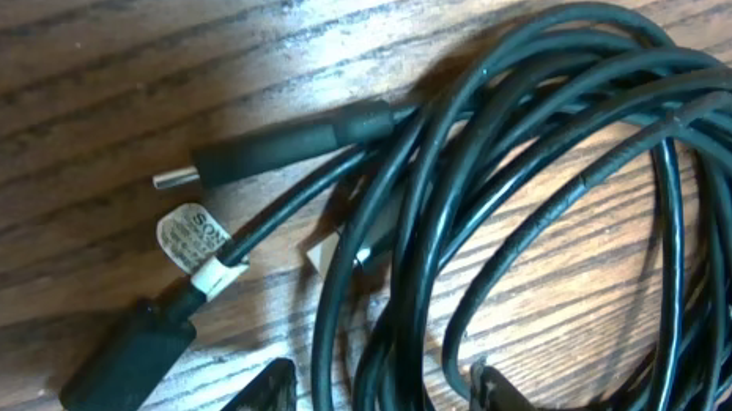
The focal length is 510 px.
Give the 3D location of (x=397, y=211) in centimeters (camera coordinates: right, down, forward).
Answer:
(0.6, 0.1, 10.0)

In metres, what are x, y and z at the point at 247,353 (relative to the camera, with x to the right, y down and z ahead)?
(-0.024, 0.030, 0.105)

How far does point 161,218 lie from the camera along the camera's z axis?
0.299ft

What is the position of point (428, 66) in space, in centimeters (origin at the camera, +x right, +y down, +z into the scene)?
(1.2, -2.7, 9.9)

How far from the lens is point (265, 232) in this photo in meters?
0.095

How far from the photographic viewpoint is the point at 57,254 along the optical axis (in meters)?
0.087

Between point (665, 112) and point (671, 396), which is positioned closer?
point (665, 112)

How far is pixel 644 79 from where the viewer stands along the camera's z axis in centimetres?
10.5

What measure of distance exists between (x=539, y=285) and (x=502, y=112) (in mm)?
53

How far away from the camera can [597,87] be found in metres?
0.101

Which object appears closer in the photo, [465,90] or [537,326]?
[465,90]

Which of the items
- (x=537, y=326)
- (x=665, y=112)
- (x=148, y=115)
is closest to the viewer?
(x=148, y=115)

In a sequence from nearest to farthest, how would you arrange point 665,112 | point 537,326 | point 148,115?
1. point 148,115
2. point 665,112
3. point 537,326

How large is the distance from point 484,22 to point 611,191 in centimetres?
5.6

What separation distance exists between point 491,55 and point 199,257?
65 mm

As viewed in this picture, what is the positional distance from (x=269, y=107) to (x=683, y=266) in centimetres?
12.7

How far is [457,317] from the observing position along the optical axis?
11.3 centimetres

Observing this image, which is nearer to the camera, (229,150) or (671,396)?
(229,150)

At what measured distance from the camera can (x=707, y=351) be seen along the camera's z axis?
14.5 centimetres

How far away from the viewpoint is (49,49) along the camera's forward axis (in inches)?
3.08

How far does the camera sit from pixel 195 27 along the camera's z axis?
3.31 inches

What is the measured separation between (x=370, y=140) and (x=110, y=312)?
0.184 feet
